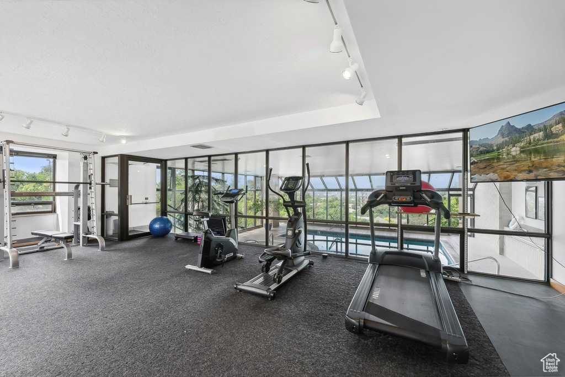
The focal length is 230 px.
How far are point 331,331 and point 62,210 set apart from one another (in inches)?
300

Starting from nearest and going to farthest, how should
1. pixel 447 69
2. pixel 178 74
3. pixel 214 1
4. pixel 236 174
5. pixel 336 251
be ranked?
pixel 214 1 < pixel 447 69 < pixel 178 74 < pixel 336 251 < pixel 236 174

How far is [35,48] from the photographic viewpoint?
2.03 meters

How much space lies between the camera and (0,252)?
4.36m

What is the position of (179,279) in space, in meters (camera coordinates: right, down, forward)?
(-1.57, 1.38, 3.45)

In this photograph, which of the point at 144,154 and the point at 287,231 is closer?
the point at 287,231

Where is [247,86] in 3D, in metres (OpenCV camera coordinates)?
(-0.42, -1.24, 2.75)

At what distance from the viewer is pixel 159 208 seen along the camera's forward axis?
23.1 feet

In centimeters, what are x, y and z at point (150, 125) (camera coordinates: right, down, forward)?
(-257, -122, 442)

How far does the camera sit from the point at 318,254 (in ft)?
15.7

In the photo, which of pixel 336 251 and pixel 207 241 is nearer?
pixel 207 241

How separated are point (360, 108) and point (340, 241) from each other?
8.94ft

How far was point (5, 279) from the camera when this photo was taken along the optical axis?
11.4 ft

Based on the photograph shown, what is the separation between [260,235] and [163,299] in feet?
10.4

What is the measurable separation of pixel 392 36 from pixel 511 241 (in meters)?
3.86

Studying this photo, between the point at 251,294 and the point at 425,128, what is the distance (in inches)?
144

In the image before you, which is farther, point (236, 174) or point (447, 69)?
point (236, 174)

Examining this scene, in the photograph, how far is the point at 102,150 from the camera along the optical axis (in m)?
6.53

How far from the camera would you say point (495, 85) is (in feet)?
7.29

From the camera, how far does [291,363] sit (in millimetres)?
1791

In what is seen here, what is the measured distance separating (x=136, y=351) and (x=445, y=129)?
16.2 feet

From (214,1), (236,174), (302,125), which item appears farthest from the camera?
(236,174)

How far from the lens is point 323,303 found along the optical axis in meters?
2.72
